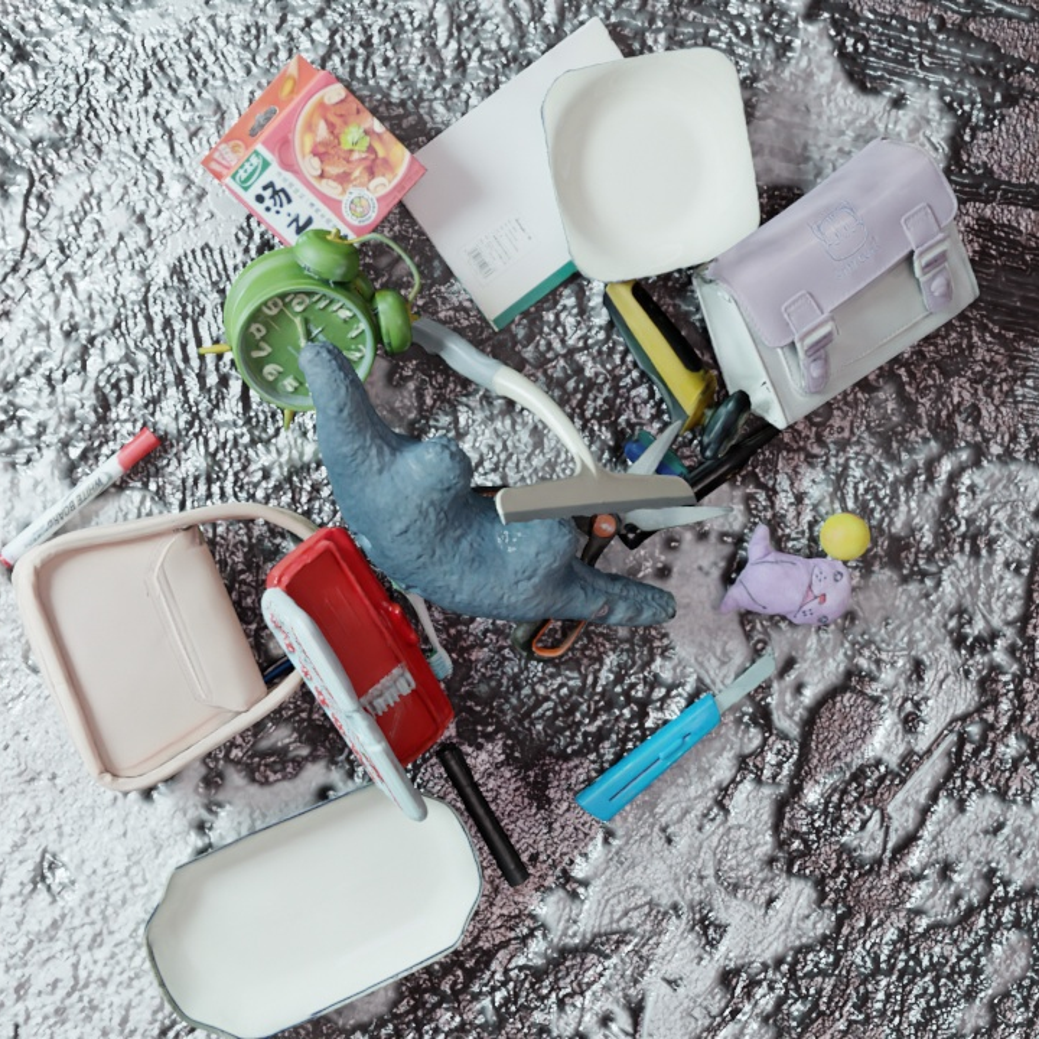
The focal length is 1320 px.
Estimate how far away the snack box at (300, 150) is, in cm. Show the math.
Edges: (248, 107), (378, 226)
True size across the line of sight ≈ 13.0 cm
Size in pixels = √((378 − 248)² + (226 − 107)²) = 176 px
Depth = focal length × true size / size in pixels = 1320 × 13.0 / 176 = 97.5 cm
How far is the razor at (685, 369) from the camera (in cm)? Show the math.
Edges: (611, 282), (730, 439)
True size across the line of sight ≈ 15.6 cm
Size in pixels = √((730 − 611)² + (439 − 282)²) = 197 px
Depth = focal length × true size / size in pixels = 1320 × 15.6 / 197 = 104.5 cm
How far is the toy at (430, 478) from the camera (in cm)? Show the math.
Edges: (301, 347), (669, 618)
True size across the line of sight ≈ 33.7 cm
Size in pixels = √((669 − 301)² + (618 − 347)²) = 457 px
Depth = focal length × true size / size in pixels = 1320 × 33.7 / 457 = 97.3 cm
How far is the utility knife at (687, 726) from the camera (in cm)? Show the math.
Edges: (586, 811), (774, 656)
True size across the line of sight ≈ 20.4 cm
Size in pixels = √((774 − 586)² + (811 − 656)²) = 244 px
Depth = focal length × true size / size in pixels = 1320 × 20.4 / 244 = 110.4 cm
